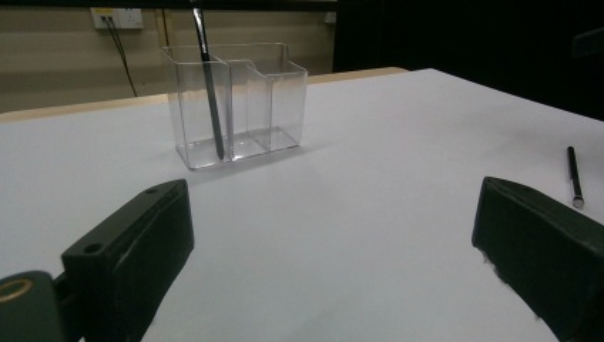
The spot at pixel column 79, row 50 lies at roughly 1.21m from the camera.
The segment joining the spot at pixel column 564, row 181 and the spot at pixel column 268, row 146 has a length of 0.33m.
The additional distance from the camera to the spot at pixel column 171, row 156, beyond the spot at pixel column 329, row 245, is 0.08m.
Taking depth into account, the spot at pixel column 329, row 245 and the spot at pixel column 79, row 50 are 1.43m apart.
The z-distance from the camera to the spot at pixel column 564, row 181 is 0.34m.
